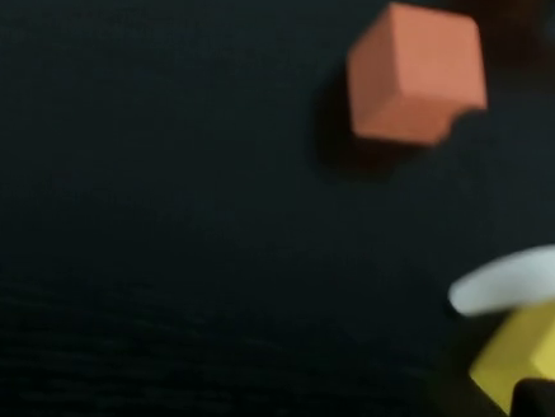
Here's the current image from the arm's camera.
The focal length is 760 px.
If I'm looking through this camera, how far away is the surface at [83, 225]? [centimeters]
It's about 25.2 centimeters away.
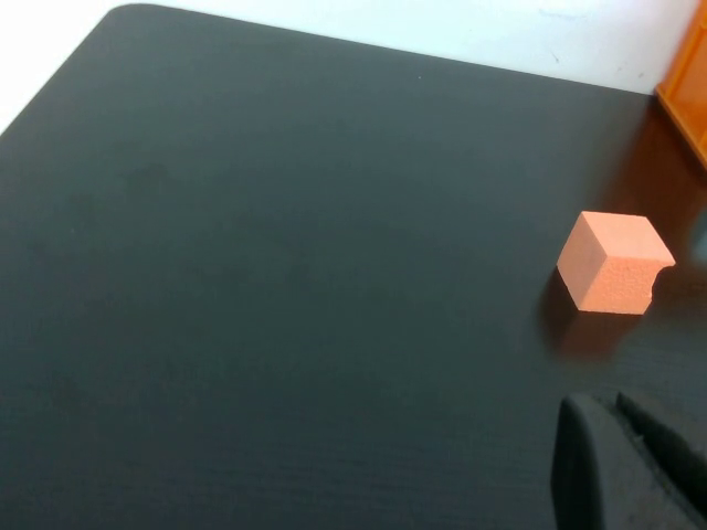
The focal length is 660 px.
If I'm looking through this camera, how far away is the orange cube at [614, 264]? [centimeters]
It's about 32.2 centimeters away.
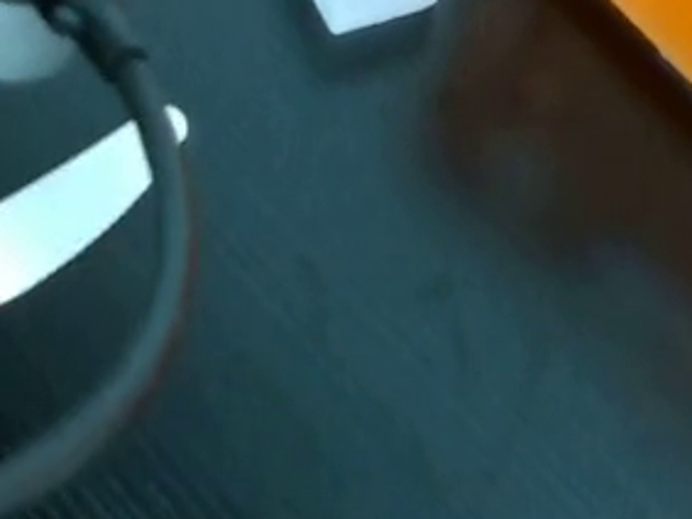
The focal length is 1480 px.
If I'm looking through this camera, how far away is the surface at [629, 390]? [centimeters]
It's about 38.7 centimeters away.
